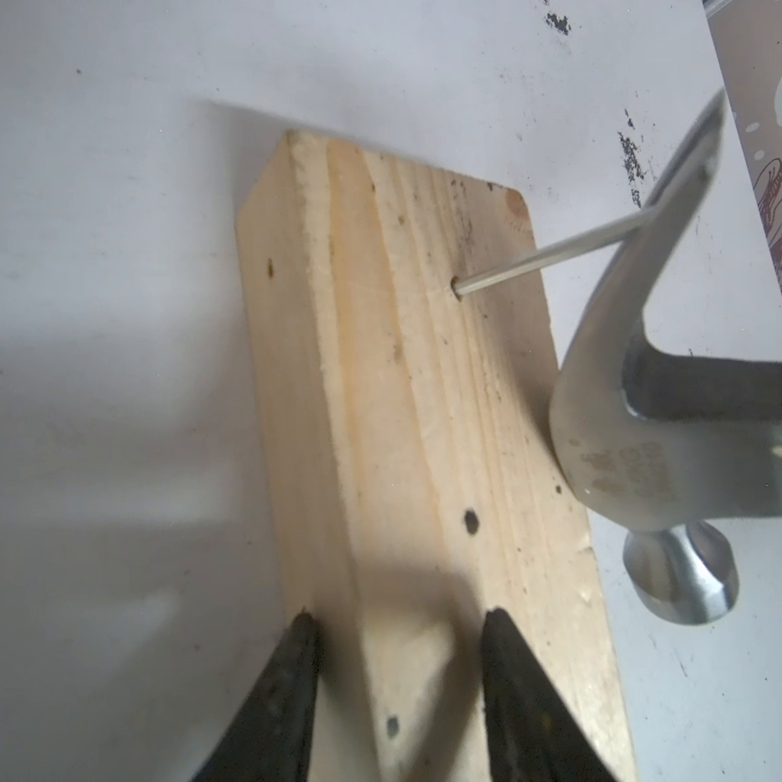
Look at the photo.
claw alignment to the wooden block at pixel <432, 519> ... Right by 0.7 cm / up by 2.1 cm.
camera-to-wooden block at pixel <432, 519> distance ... 9.5 cm.
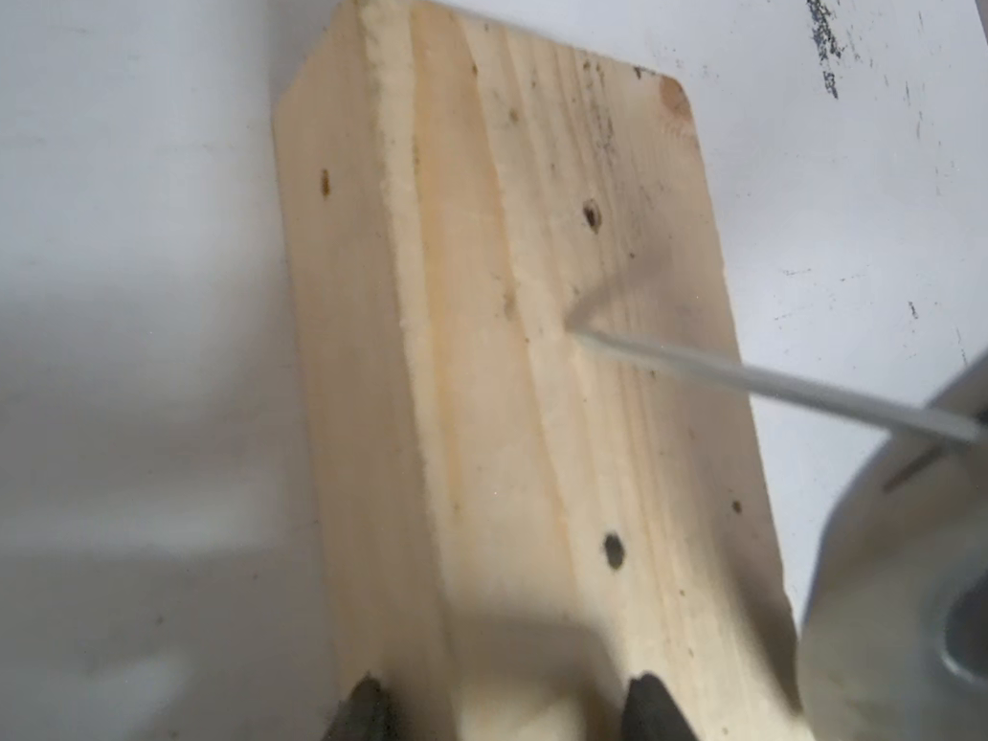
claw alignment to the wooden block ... Right by 0.6 cm / up by 2.3 cm.
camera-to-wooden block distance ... 9.3 cm.
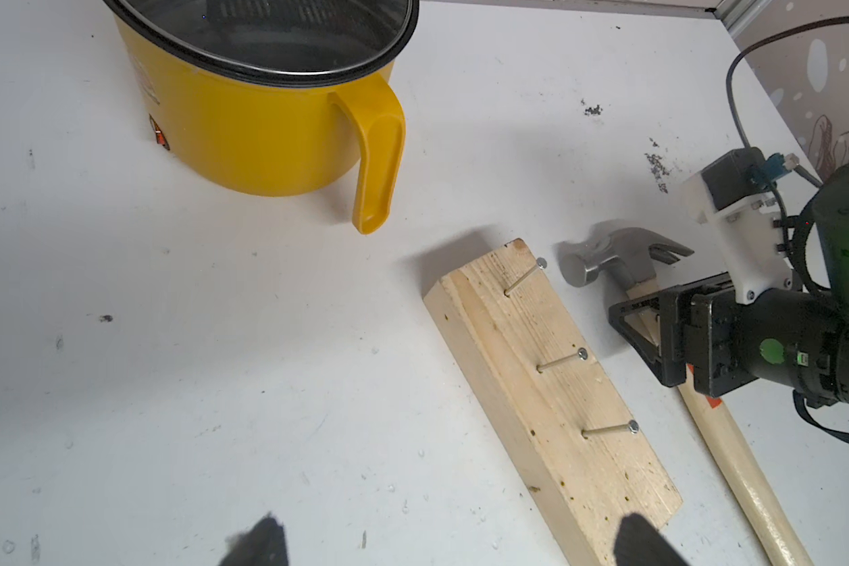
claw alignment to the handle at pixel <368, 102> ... Left by 4.3 cm / up by 5.7 cm.
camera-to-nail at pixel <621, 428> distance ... 27.1 cm.
